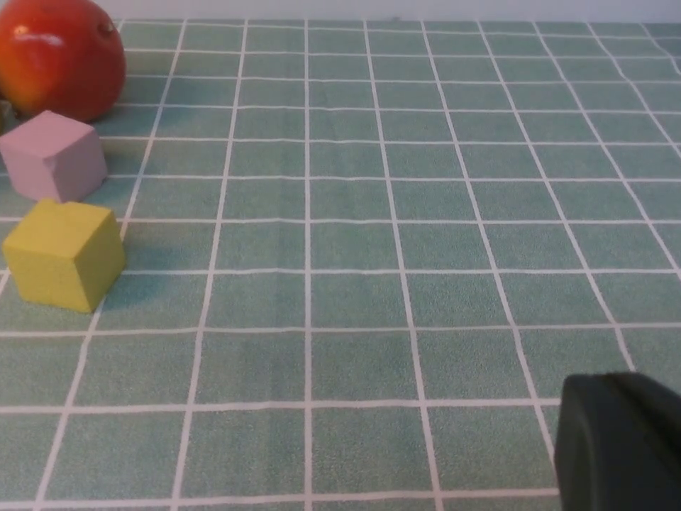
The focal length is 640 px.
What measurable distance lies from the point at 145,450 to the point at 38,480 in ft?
0.124

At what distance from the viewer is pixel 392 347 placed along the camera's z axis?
0.288m

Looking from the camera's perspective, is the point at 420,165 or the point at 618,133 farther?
the point at 618,133

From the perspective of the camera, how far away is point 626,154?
16.02 inches

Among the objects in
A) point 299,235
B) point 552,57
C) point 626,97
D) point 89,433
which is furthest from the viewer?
point 552,57

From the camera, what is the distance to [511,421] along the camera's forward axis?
26.2cm

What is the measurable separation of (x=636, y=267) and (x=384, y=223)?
133 millimetres

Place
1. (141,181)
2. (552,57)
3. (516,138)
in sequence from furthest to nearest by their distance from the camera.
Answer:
(552,57), (516,138), (141,181)

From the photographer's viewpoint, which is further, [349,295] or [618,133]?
[618,133]

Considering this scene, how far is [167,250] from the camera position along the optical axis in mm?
329

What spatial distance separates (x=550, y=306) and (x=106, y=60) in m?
0.283

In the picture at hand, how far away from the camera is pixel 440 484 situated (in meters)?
0.241

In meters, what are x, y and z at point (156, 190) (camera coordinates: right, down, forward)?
(-0.103, -0.036, 0.364)

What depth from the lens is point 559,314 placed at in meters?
0.306

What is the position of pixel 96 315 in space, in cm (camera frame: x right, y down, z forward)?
(-11.1, 2.7, 29.6)

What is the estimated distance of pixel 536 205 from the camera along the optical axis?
1.203 ft

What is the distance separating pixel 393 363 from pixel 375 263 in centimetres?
6.4

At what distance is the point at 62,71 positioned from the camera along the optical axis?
36.5 cm

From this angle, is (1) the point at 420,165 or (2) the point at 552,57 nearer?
(1) the point at 420,165

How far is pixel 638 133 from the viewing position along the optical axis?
425mm

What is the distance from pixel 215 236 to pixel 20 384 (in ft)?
0.378

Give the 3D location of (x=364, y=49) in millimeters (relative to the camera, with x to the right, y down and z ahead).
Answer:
(18, -159, 499)

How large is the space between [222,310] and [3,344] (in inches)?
3.67
